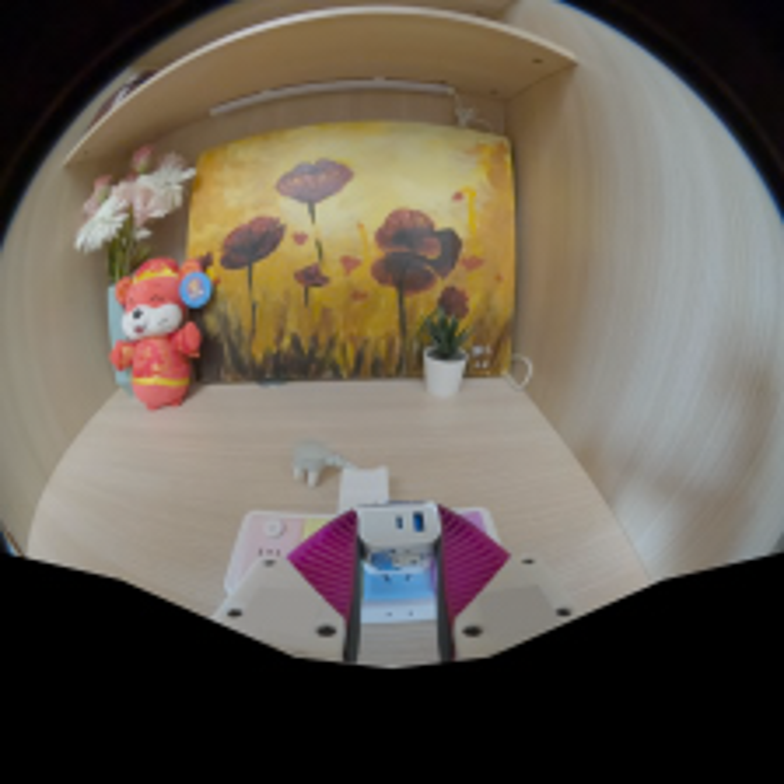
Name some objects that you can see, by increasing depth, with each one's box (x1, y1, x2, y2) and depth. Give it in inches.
pastel power strip: [224, 508, 500, 595]; 7.3 in
white power plug: [294, 441, 354, 486]; 10.0 in
red plush toy: [108, 259, 203, 410]; 13.2 in
yellow flower painting: [189, 122, 514, 382]; 14.8 in
potted green plant: [420, 287, 472, 399]; 15.7 in

